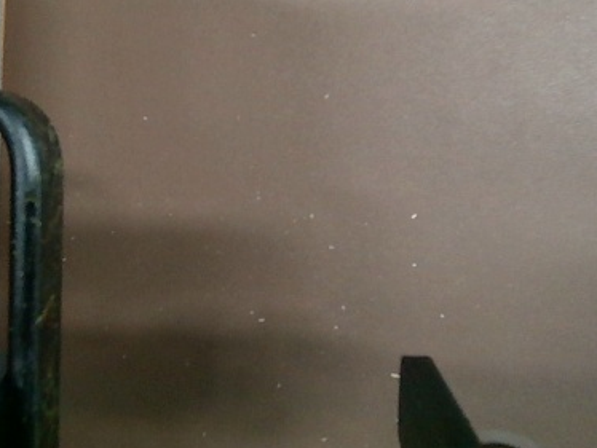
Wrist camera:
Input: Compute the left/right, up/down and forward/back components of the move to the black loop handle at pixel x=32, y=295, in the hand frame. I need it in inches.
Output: I'd say 1.4 in to the left, 1.4 in up and 1.3 in back.
